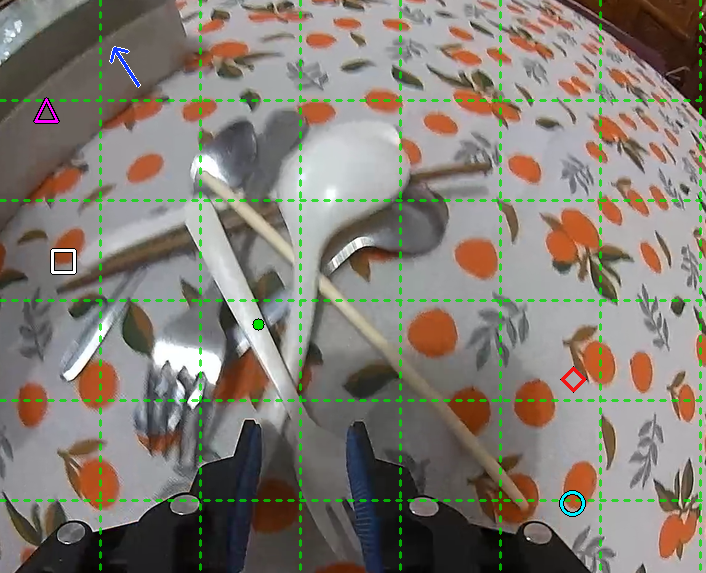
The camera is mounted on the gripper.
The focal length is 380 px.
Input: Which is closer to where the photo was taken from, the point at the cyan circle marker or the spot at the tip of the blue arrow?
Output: point at the cyan circle marker
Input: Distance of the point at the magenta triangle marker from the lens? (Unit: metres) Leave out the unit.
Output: 0.14
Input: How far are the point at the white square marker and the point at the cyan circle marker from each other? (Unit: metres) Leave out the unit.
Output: 0.27
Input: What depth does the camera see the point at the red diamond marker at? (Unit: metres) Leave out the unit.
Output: 0.15
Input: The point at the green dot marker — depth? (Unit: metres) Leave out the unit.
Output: 0.13
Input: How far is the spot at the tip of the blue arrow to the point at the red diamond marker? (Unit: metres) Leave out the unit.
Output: 0.29
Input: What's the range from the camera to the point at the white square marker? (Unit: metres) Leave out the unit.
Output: 0.15
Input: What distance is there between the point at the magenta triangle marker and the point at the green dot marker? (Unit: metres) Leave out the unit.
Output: 0.18
